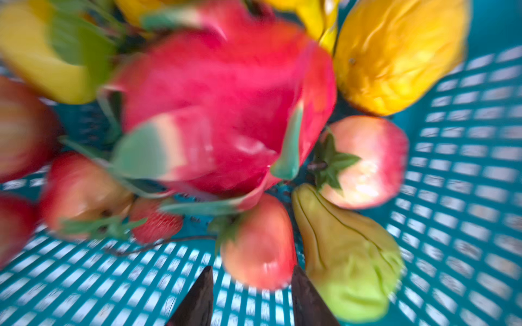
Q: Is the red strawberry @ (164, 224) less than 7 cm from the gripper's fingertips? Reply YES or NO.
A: NO.
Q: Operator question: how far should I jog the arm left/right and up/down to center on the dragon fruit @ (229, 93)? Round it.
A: 1 cm left / 8 cm up.
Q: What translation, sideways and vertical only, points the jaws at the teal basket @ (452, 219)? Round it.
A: 12 cm right / 1 cm up.
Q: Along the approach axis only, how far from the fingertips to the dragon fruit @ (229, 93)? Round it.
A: 1 cm.
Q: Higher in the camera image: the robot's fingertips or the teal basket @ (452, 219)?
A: The teal basket @ (452, 219).
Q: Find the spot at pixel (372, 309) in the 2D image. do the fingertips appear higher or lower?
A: Higher.
